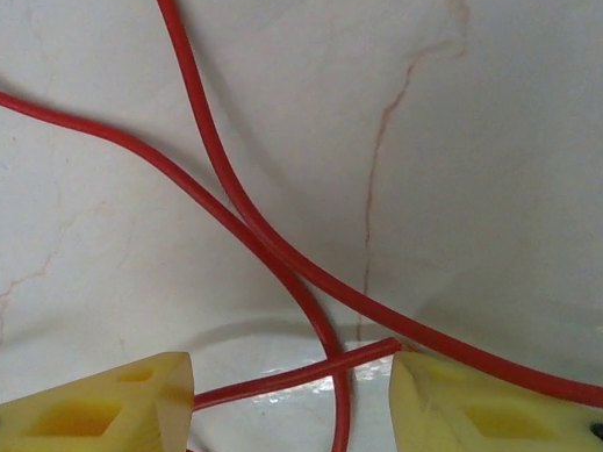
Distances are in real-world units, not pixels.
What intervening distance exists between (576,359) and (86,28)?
0.385ft

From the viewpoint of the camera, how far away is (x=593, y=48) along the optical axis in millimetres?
69

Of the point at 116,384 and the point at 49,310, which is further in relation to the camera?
the point at 49,310

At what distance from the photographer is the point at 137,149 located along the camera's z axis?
9.8cm

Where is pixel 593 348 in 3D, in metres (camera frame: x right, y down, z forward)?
(0.052, 0.022, 0.083)

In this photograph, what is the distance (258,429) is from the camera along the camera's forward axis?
11.3 cm

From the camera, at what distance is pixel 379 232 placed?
89mm

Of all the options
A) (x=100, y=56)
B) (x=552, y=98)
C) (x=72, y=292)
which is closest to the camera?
(x=552, y=98)

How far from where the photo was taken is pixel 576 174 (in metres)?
0.075

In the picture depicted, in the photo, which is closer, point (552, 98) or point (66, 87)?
point (552, 98)

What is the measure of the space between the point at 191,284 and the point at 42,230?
45mm

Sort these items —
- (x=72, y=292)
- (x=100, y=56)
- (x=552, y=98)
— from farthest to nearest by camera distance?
(x=72, y=292) → (x=100, y=56) → (x=552, y=98)

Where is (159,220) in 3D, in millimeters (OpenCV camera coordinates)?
(-33, -1, 104)

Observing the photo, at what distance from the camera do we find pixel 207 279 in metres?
0.105

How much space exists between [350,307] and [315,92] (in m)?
0.041

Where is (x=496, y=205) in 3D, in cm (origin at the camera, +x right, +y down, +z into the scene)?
(3.4, -0.4, 8.0)

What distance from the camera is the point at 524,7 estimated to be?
70mm

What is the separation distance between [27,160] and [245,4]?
69 millimetres

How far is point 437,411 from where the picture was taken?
7.0cm

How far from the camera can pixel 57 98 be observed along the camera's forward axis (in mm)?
102

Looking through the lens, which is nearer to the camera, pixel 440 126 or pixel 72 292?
pixel 440 126

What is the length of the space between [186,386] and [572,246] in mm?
75

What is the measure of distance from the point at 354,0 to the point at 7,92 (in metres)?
0.086
